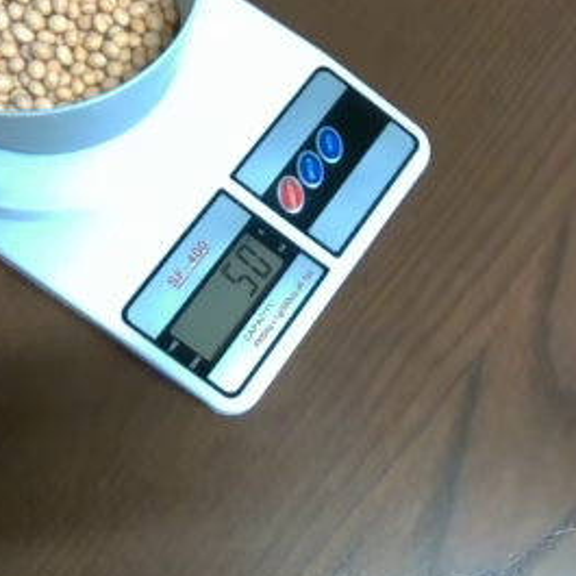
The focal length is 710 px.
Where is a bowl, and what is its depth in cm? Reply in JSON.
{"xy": [116, 109], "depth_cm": 23.2}
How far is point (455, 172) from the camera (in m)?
0.324
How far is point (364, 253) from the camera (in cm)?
31.0
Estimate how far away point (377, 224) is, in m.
0.298
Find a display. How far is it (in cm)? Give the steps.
Pixel: (246, 270)
Edge pixels: (189, 346), (266, 246)
Span in the image = √((266 - 189)² + (346 - 246)²) = 126 px
Physical span ≈ 5.1 cm
Distance = focal length · physical span / span in the image = 710 · 5.1 / 126 = 28.7 cm
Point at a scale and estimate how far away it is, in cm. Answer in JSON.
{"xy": [194, 229], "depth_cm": 28.0}
